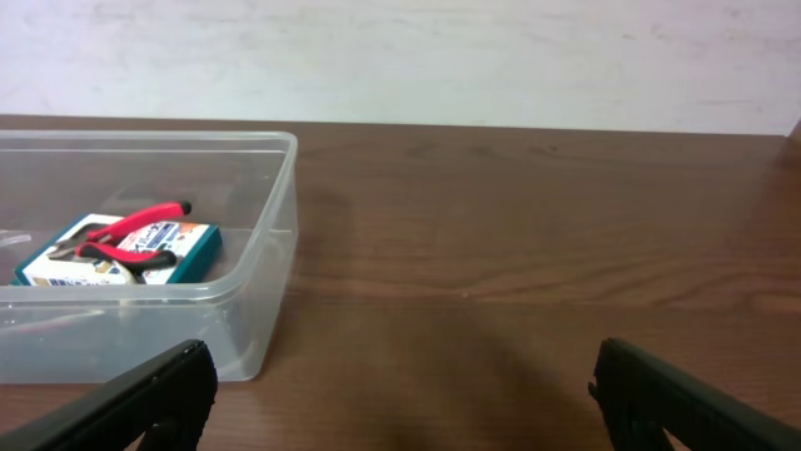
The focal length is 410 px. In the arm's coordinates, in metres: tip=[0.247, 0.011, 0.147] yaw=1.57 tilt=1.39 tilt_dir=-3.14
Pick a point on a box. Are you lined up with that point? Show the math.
Box: at (81, 332)
Where the gripper would land if it went straight down: below the image
Offset right in the image: about -0.181 m
Offset up in the image: about 0.093 m
Image right, in the arm's axes = (cos(yaw), sin(yaw)) = (cos(1.57), sin(1.57)) = (0.001, 1.000)
Image up, in the arm's axes = (-sin(yaw), cos(yaw)) = (-1.000, 0.001)
Move = offset right * image right + offset up * image up = -0.181 * (0.001, 1.000) + 0.093 * (-1.000, 0.001) = (-0.093, -0.181) m
New position = tip + move = (0.247, 0.011) + (-0.093, -0.181) = (0.154, -0.170) m
Length of the move = sqrt((-0.093)^2 + (-0.181)^2) = 0.203 m
Lined up (within 0.02 m)? 0.203 >= 0.02, so no
